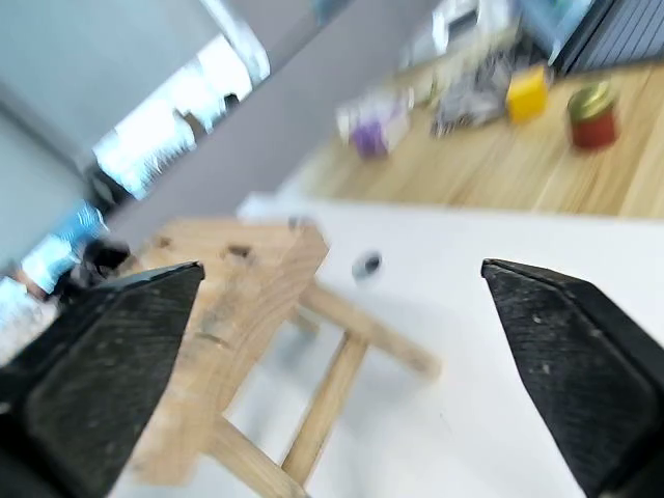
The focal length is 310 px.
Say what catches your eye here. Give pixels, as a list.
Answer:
- slotted seat board (223, 301)
- yellow block (528, 92)
- red jar (593, 113)

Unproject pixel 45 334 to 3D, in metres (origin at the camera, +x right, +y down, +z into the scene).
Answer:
(-0.052, 0.013, 0.056)

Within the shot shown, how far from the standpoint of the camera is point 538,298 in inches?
2.85

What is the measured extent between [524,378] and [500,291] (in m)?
0.02

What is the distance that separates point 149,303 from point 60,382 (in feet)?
0.08

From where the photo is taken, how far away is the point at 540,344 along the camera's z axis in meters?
0.07

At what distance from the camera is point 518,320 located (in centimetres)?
8.2

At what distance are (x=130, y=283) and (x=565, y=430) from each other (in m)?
0.10

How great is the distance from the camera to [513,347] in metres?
0.09

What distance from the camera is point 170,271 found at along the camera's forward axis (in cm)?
8.6

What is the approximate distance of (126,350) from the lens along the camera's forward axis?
64 millimetres

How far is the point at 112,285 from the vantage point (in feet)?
0.22

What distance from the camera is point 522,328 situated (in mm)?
80

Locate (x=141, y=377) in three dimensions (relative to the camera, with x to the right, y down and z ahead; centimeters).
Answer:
(-4.3, 2.5, 6.9)

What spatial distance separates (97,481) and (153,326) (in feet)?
0.10
